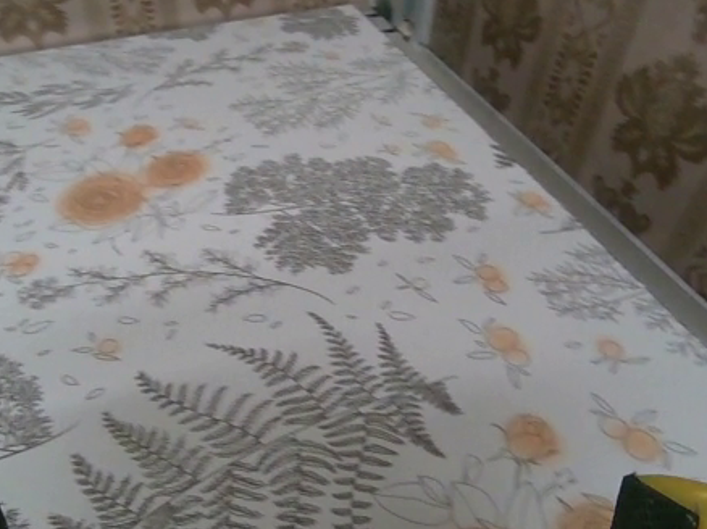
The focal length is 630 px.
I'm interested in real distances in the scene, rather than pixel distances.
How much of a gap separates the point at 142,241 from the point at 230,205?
4.6 cm

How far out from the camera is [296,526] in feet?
0.648

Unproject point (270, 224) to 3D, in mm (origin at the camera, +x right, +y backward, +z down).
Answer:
(-40, -298, -19)

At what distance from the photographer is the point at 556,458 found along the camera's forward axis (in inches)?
8.77

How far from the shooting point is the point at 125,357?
0.778ft

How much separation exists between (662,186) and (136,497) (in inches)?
12.08

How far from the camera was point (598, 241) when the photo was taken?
306 millimetres

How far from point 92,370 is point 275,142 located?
6.52 inches

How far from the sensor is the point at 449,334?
0.258 m

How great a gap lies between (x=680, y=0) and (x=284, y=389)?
0.265 m

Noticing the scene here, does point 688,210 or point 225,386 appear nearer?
point 225,386

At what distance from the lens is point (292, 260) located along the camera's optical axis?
28.2 cm

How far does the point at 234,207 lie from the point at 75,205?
0.078 meters

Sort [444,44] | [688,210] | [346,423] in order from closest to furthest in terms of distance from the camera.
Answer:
[346,423] → [688,210] → [444,44]

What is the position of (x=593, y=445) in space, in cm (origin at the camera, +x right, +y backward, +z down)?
(8.4, -22.8, 6.4)

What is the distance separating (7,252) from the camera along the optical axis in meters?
0.272

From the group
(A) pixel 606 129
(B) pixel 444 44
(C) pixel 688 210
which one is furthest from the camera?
(B) pixel 444 44

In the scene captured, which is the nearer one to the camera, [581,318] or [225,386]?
[225,386]

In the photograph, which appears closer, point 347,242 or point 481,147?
point 347,242

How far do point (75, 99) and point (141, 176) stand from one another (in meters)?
0.092

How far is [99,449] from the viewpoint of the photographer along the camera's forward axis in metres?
0.210

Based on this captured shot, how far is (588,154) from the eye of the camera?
15.69 inches

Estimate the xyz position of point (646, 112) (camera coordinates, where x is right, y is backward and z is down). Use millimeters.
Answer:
(157, -352, -82)
